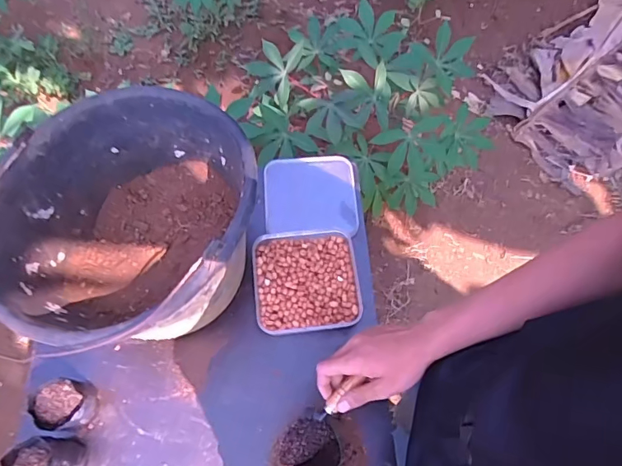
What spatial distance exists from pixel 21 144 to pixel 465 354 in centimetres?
54.1

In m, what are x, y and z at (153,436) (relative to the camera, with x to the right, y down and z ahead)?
(-0.212, 0.274, 0.620)

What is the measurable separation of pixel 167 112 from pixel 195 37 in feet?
4.146

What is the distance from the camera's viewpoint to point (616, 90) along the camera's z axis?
189.8cm

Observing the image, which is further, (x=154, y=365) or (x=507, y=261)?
(x=507, y=261)

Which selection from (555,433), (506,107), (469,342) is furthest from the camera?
(506,107)

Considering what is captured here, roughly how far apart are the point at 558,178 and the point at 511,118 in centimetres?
30.0

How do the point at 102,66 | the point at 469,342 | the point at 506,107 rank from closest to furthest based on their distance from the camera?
the point at 469,342 < the point at 102,66 < the point at 506,107

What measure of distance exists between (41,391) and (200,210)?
0.305m

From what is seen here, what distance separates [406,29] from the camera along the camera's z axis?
1.765 metres

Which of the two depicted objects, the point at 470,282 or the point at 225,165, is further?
the point at 470,282

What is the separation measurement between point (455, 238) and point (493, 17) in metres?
1.102

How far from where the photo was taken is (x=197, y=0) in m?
1.615

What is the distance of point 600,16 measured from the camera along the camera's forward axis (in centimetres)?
207.4

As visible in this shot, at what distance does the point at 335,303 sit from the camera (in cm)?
68.1

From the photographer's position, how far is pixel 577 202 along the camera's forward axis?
5.602ft

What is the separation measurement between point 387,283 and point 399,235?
0.185 meters

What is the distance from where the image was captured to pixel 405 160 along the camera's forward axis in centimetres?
124.9

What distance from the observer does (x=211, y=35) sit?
1705mm

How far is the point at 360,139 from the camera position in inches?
46.30

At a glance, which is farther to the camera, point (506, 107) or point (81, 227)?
point (506, 107)

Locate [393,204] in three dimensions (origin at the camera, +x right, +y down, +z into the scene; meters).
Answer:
(0.253, -0.087, 1.410)

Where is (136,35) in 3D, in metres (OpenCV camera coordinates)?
(-0.662, -0.748, 1.748)
